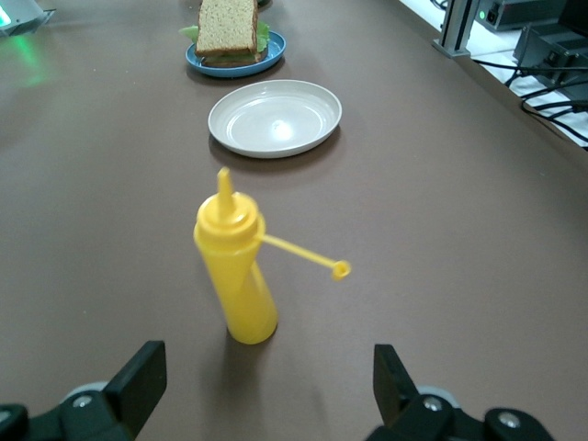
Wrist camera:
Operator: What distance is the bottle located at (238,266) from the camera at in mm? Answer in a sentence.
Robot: It's roughly 233 mm from the lens.
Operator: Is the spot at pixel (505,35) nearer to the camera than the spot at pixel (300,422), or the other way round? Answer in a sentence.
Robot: The spot at pixel (300,422) is closer.
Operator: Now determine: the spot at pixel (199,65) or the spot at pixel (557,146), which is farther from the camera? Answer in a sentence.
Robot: That's the spot at pixel (199,65).
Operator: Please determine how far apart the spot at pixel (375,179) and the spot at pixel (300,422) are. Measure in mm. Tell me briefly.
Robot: About 293 mm, straight-line.
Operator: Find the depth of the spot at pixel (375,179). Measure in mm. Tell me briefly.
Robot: 453 mm or so.
